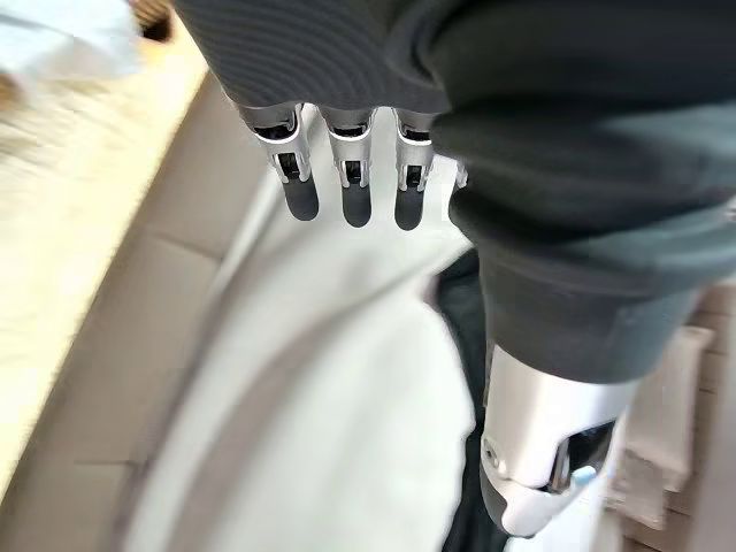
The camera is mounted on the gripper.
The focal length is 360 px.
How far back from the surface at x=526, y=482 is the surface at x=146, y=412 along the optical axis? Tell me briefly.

Close to 271mm.

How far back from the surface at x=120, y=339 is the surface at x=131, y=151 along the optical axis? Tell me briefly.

Close to 153mm.

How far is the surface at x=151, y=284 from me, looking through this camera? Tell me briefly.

352mm from the camera.

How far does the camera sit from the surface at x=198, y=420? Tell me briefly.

340mm from the camera.

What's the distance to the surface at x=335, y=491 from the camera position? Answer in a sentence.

I'd estimate 330mm.

